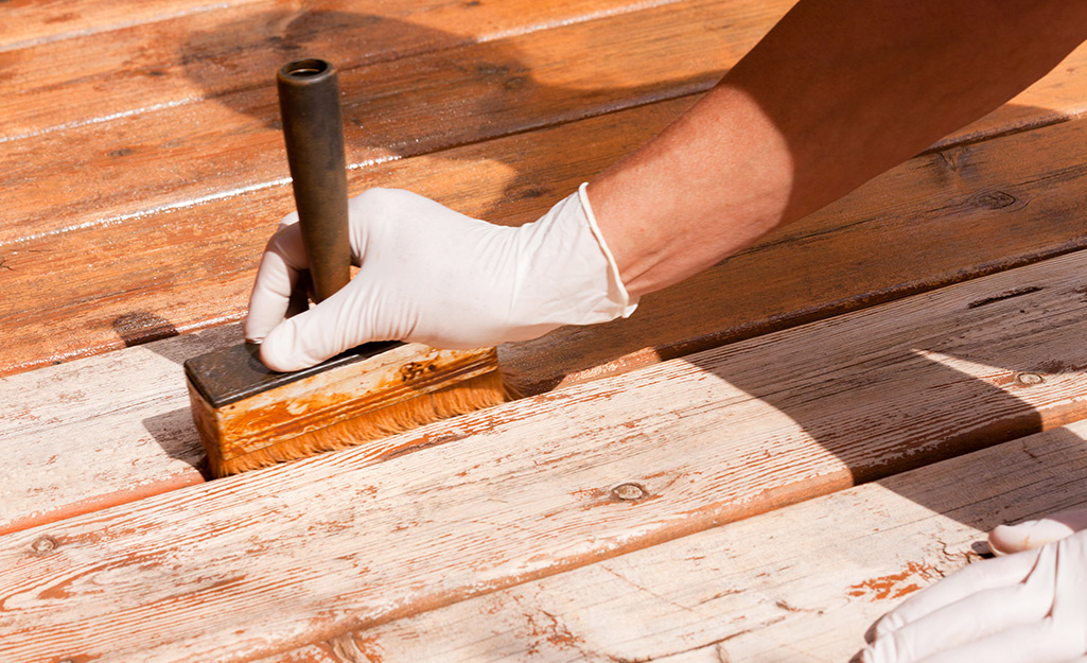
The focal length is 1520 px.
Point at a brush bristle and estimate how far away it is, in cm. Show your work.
Position in the image: (378, 423)
Edges: (212, 471), (510, 386)
Size in the image = √((510 − 212)² + (471 − 386)²) = 310 px
True size ≈ 15.8 cm
Distance from the camera = focal length × true size ÷ size in the image = 1520 × 15.8 ÷ 310 = 77.5 cm
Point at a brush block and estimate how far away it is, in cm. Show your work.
Position in the image: (313, 393)
Edges: (193, 412), (495, 358)
Size in the image = √((495 − 193)² + (412 − 358)²) = 307 px
True size ≈ 15.2 cm
Distance from the camera = focal length × true size ÷ size in the image = 1520 × 15.2 ÷ 307 = 75.3 cm
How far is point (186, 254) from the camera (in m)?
0.90
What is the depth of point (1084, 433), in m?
0.74
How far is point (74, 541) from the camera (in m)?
0.71
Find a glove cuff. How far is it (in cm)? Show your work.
Position in the image: (612, 265)
Edges: (579, 186), (628, 316)
Size in the image = √((628 − 579)² + (316 − 186)²) = 139 px
True size ≈ 7.0 cm
Distance from the camera = focal length × true size ÷ size in the image = 1520 × 7.0 ÷ 139 = 76.5 cm
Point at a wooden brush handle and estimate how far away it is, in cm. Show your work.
Position in the image: (317, 170)
Edges: (304, 60), (331, 296)
Size in the image = √((331 − 304)² + (296 − 60)²) = 238 px
True size ≈ 10.6 cm
Distance from the camera = focal length × true size ÷ size in the image = 1520 × 10.6 ÷ 238 = 67.7 cm
